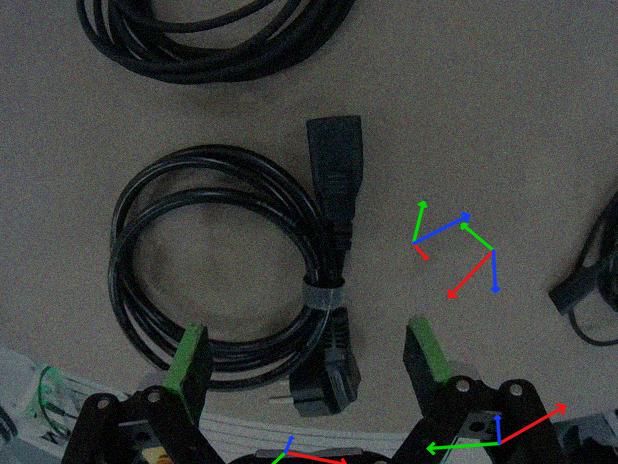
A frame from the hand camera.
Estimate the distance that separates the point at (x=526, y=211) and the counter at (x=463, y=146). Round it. about 2 inches
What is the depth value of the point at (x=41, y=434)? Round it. about 17 inches
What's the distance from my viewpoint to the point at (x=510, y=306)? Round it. about 8 inches
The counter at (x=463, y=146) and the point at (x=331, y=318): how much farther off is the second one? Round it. about 1 inch
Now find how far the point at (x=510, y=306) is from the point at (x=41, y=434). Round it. about 28 inches
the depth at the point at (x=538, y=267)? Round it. about 7 inches
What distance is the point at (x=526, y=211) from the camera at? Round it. about 7 inches
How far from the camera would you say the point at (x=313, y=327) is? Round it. about 7 inches
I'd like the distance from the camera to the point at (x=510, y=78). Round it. about 5 inches
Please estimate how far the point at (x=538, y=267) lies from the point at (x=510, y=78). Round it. about 4 inches
